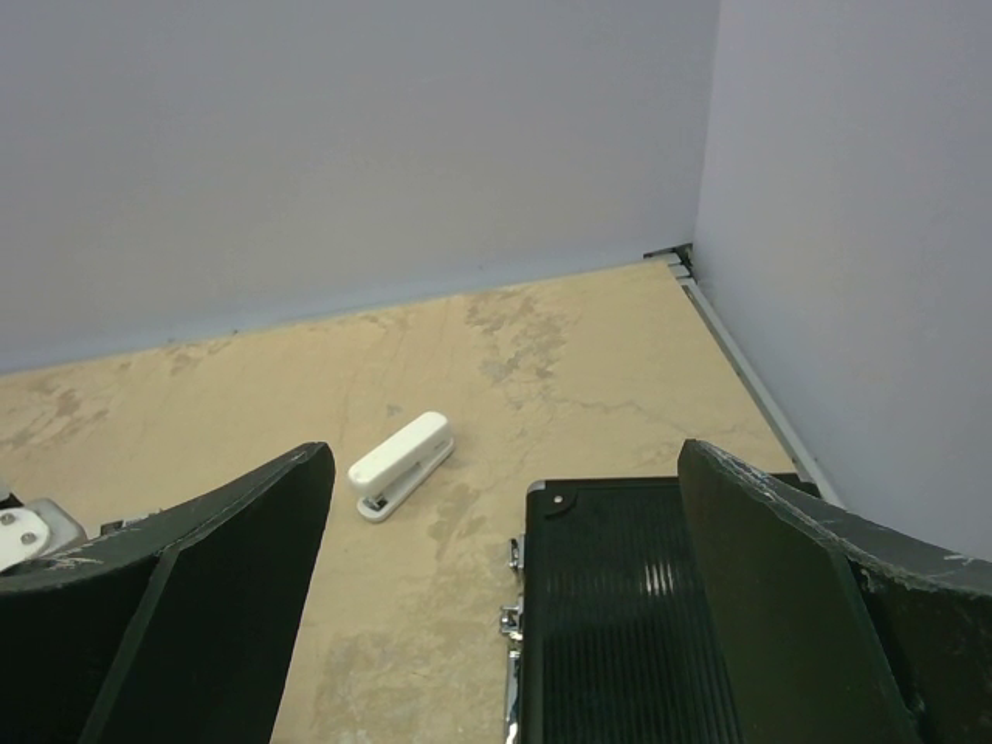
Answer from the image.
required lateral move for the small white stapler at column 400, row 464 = Left.
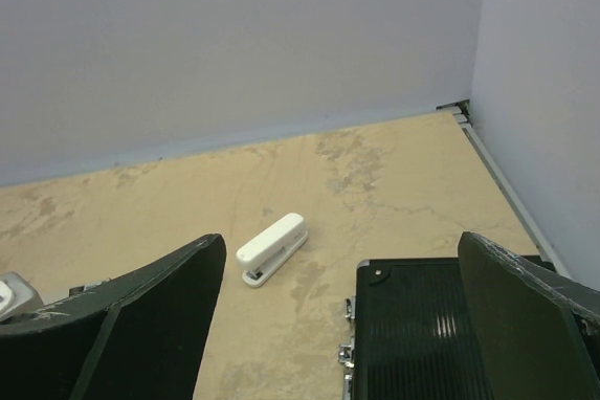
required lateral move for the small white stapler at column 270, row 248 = Left.
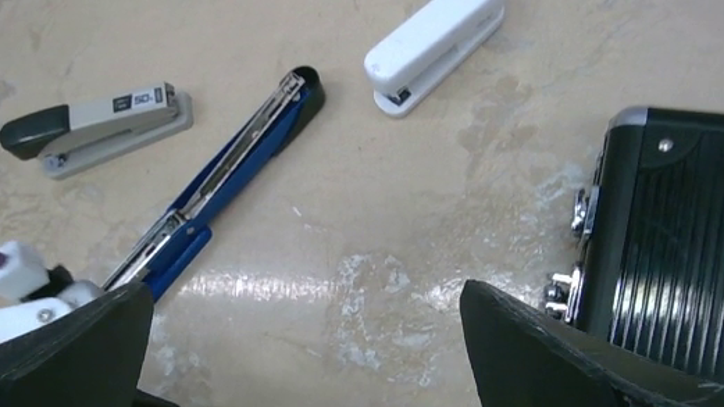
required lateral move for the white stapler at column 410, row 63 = Right.
